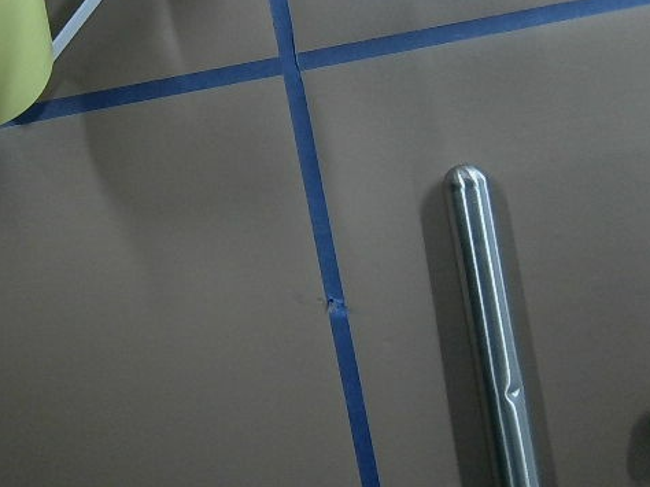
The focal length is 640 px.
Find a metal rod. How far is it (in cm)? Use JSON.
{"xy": [471, 211], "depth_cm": 32.9}
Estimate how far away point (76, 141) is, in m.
0.343
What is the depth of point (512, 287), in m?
0.346
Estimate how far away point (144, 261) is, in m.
0.344
